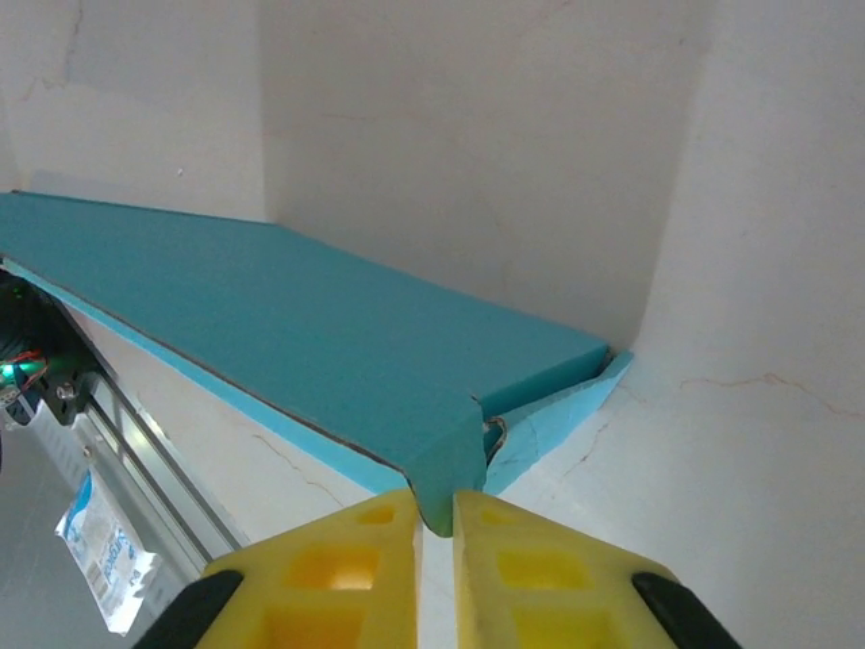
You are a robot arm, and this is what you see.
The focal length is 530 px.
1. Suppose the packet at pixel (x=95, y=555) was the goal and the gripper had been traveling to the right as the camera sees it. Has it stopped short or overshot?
Overshot.
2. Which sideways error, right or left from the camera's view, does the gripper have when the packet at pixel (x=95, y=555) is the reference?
Right.
